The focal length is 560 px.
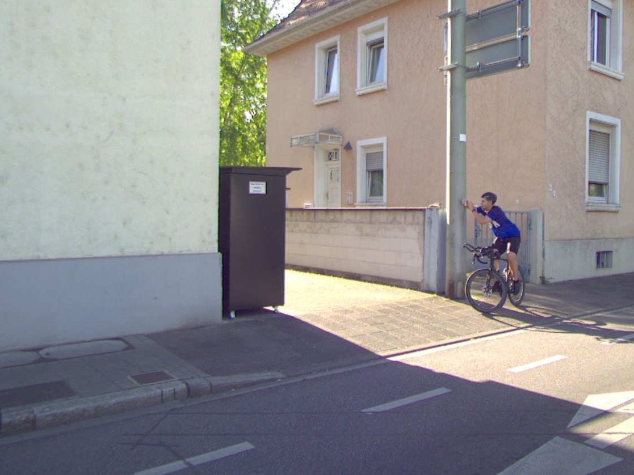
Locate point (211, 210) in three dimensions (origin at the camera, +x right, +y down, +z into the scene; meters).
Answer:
(-1.34, -0.34, 7.28)

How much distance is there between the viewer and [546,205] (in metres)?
11.8

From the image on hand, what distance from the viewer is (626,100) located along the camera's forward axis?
1368 cm

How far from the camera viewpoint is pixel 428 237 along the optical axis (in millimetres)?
9925

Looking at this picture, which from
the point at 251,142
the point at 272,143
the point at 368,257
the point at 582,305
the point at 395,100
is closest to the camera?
the point at 582,305

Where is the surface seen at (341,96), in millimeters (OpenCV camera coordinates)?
(785, -4209, 17348)

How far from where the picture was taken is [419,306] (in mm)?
8586

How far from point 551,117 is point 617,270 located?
451cm

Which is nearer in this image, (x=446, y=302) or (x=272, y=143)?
(x=446, y=302)

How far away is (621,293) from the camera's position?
417 inches

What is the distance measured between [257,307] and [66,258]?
278 cm

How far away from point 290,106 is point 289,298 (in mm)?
11921

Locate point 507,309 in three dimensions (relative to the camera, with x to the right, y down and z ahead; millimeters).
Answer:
(3018, 1093, 8767)

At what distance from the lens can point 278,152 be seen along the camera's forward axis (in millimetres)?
20423

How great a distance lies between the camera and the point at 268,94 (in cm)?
2096

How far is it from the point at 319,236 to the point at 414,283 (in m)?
3.07

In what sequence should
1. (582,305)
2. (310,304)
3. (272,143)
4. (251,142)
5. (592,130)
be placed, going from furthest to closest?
(251,142)
(272,143)
(592,130)
(582,305)
(310,304)

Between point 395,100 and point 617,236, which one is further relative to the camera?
point 395,100

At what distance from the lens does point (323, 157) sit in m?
18.6

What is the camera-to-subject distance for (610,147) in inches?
538

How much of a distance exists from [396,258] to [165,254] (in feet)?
16.5

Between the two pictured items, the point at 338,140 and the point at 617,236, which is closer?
the point at 617,236

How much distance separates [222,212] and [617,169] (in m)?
10.8
